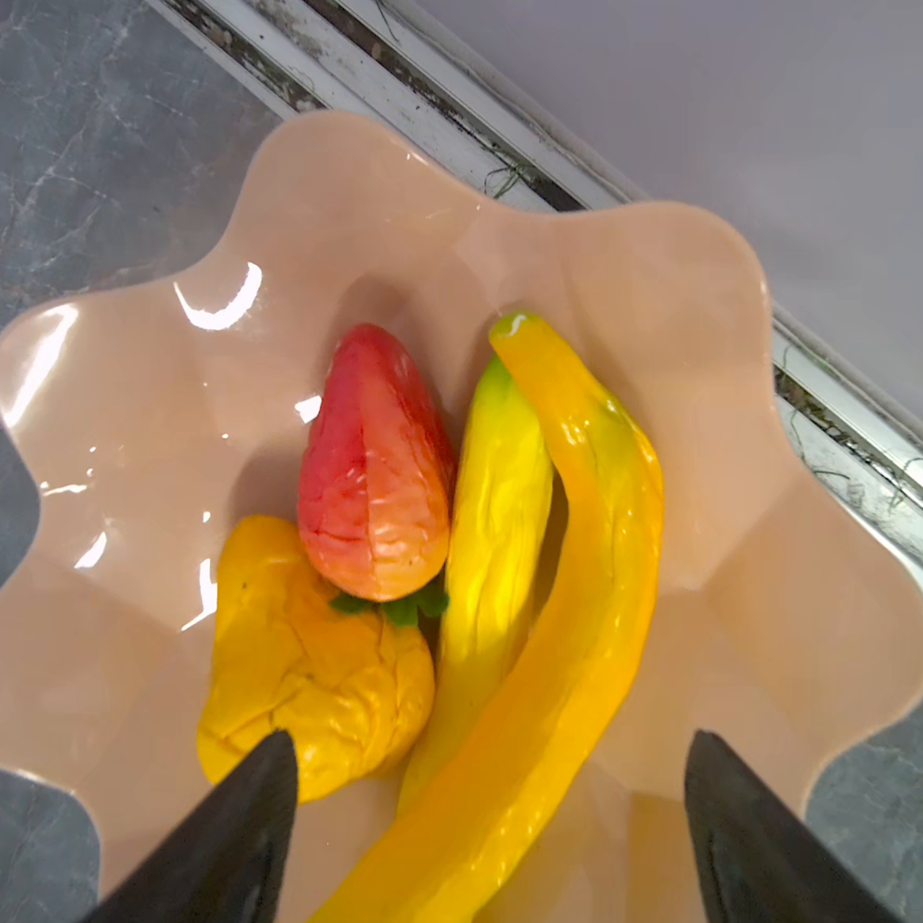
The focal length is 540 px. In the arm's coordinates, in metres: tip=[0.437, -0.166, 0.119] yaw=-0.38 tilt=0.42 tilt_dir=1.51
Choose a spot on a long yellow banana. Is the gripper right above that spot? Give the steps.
Long yellow banana: at (577, 594)
Spot straight below the gripper: (514, 621)
Error right in the picture ≈ 0.018 m
Error up in the picture ≈ 0.012 m
Picture right, in the arm's axes = (cos(yaw), sin(yaw)) = (cos(-0.38), sin(-0.38)) = (0.929, -0.371)
Picture up, in the arm's axes = (-sin(yaw), cos(yaw)) = (0.371, 0.929)
Move = error right * picture right + error up * picture up = 0.018 * (0.929, -0.371) + 0.012 * (0.371, 0.929) = (0.021, 0.004) m
Target = tip + move = (0.437, -0.166) + (0.021, 0.004) = (0.458, -0.162) m
Length of the move = sqrt(0.021^2 + 0.004^2) = 0.021 m
Lined up (within 0.02 m)? 0.021 >= 0.02, so no
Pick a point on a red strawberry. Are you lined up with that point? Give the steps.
Red strawberry: at (374, 471)
Spot straight below the gripper: (514, 621)
Error right in the picture ≈ -0.036 m
Error up in the picture ≈ 0.045 m
Picture right, in the arm's axes = (cos(yaw), sin(yaw)) = (cos(-0.38), sin(-0.38)) = (0.929, -0.371)
Picture up, in the arm's axes = (-sin(yaw), cos(yaw)) = (0.371, 0.929)
Move = error right * picture right + error up * picture up = -0.036 * (0.929, -0.371) + 0.045 * (0.371, 0.929) = (-0.017, 0.055) m
Target = tip + move = (0.437, -0.166) + (-0.017, 0.055) = (0.420, -0.111) m
Length of the move = sqrt((-0.017)^2 + 0.055^2) = 0.058 m
Lined up (within 0.02 m)? 0.058 >= 0.02, so no
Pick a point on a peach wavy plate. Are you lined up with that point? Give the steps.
Peach wavy plate: at (132, 461)
Spot straight below the gripper: (514, 621)
Error right in the picture ≈ -0.120 m
Error up in the picture ≈ 0.045 m
Picture right, in the arm's axes = (cos(yaw), sin(yaw)) = (cos(-0.38), sin(-0.38)) = (0.929, -0.371)
Picture up, in the arm's axes = (-sin(yaw), cos(yaw)) = (0.371, 0.929)
Move = error right * picture right + error up * picture up = -0.120 * (0.929, -0.371) + 0.045 * (0.371, 0.929) = (-0.095, 0.086) m
Target = tip + move = (0.437, -0.166) + (-0.095, 0.086) = (0.342, -0.080) m
Length of the move = sqrt((-0.095)^2 + 0.086^2) = 0.128 m
Lined up (within 0.02 m)? 0.128 >= 0.02, so no
